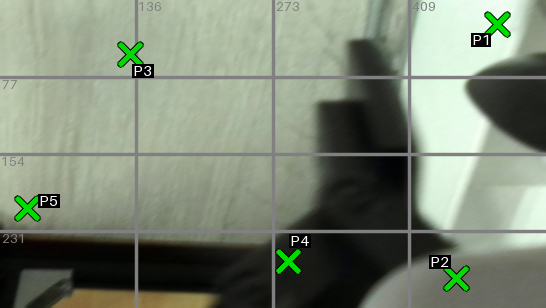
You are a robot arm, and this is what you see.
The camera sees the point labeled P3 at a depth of 336 mm.
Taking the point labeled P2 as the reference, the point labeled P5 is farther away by 327 mm.
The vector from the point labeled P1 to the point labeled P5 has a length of 288 mm.
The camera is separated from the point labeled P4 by 111 mm.
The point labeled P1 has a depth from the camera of 217 mm.
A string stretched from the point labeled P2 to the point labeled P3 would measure 274 mm.
